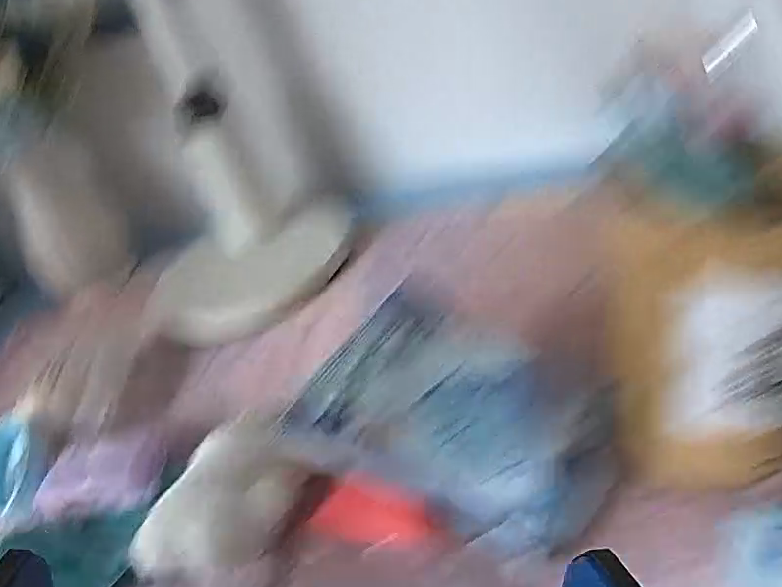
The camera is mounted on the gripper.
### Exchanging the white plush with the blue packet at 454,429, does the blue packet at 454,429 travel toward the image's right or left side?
left

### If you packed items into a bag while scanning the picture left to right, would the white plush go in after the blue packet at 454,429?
no

